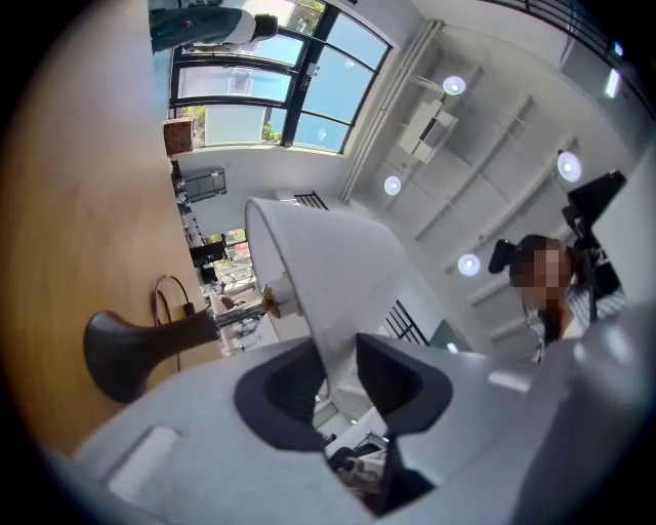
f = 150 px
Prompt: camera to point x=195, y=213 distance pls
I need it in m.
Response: 2.75

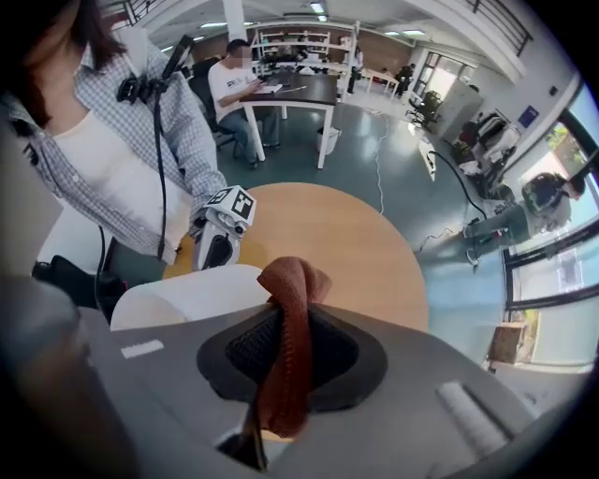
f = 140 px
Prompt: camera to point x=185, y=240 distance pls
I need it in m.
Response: 0.45

